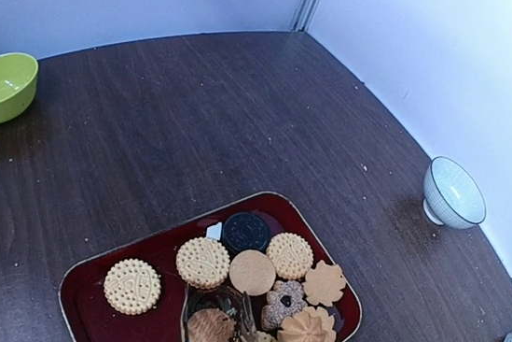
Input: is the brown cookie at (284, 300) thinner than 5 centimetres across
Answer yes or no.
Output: yes
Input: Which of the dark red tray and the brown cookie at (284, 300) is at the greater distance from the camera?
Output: brown cookie
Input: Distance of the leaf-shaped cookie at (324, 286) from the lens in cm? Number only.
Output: 28.0
